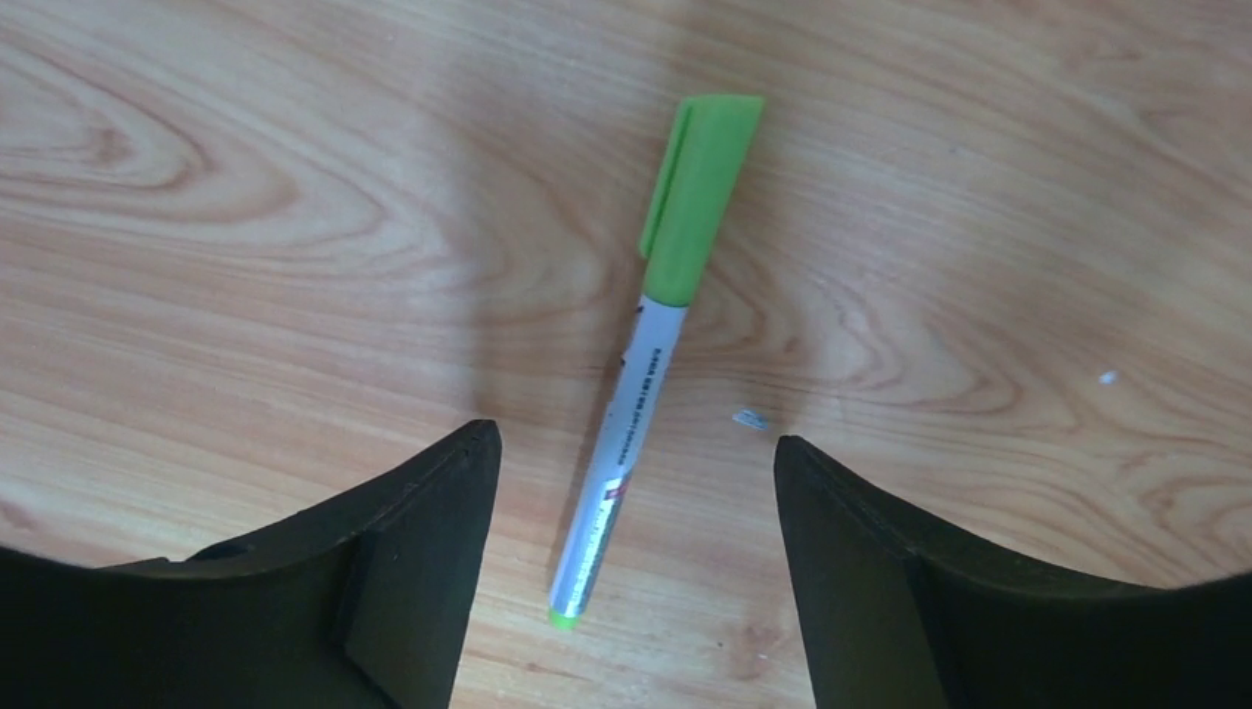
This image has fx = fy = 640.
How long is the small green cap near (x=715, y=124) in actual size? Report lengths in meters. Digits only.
0.040
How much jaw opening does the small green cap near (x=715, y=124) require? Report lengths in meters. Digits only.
0.015
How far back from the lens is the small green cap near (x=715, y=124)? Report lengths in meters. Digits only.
0.115
